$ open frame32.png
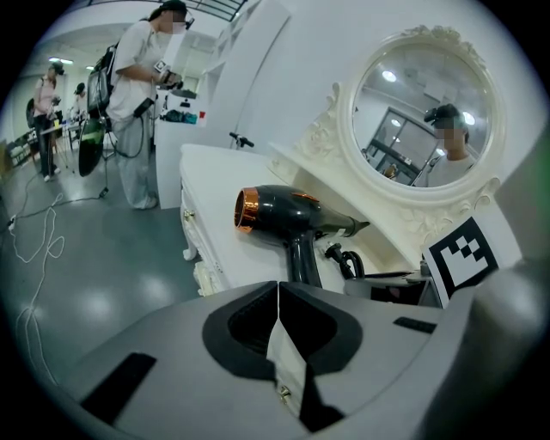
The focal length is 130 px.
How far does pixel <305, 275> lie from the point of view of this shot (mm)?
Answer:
141 millimeters
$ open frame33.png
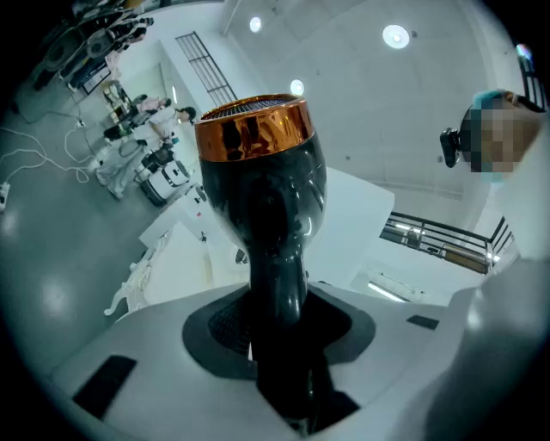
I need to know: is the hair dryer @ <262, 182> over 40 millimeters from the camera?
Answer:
yep
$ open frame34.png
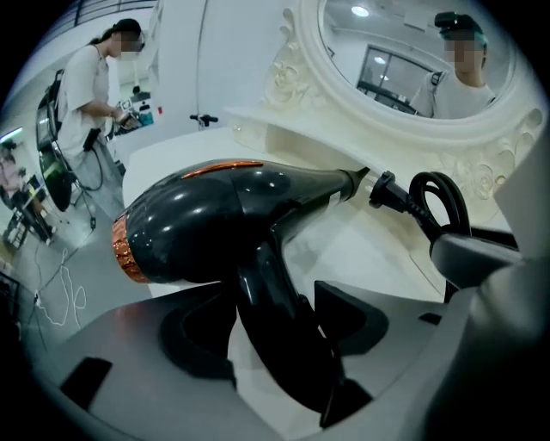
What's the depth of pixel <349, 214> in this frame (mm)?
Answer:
211 millimeters
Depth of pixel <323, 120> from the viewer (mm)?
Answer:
258 millimeters
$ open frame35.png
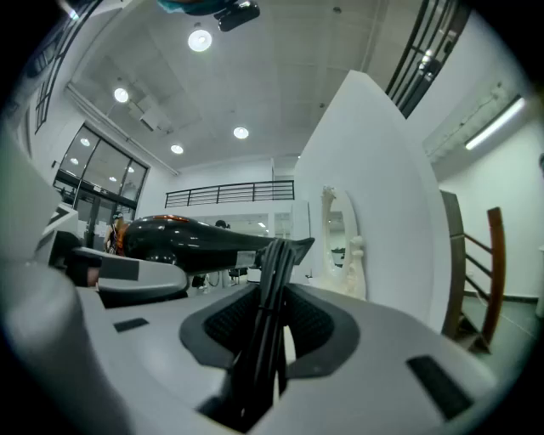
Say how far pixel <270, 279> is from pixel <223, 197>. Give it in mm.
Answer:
4989 millimeters
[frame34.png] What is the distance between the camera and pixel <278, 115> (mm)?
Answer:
286 millimeters
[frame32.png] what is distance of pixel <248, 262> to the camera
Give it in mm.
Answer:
171 millimeters
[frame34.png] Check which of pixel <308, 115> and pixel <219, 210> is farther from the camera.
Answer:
pixel <308, 115>
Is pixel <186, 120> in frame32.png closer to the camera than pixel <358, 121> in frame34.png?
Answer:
nope
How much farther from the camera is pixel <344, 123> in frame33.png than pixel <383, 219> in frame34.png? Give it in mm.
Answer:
3047 millimeters
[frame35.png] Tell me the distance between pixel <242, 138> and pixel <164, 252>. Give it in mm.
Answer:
5271 millimeters
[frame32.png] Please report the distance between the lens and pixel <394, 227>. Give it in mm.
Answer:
302 millimeters
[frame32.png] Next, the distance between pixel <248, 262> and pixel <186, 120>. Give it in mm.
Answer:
1083 millimeters
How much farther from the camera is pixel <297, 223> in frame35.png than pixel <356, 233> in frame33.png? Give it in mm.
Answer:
1236 millimeters
